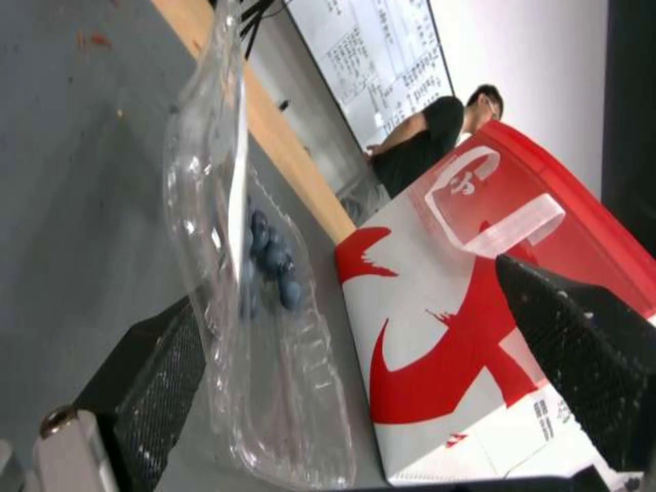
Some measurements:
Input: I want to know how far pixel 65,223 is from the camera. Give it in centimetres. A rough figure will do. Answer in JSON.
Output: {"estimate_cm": 15}
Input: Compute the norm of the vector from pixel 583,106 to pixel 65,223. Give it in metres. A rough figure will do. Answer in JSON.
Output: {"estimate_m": 3.83}
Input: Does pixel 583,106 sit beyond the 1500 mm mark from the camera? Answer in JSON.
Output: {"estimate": true}
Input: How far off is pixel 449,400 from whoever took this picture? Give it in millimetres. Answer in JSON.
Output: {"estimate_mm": 329}
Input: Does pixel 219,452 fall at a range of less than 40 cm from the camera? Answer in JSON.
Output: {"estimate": true}
